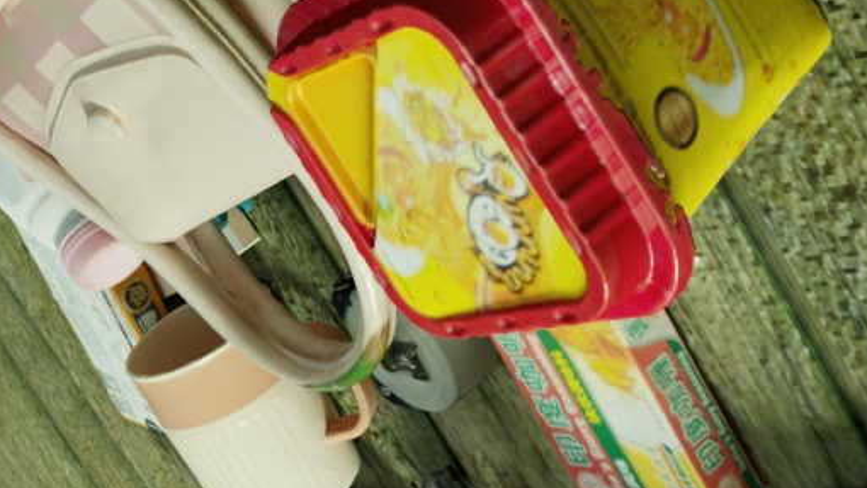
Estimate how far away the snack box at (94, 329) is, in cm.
86.1
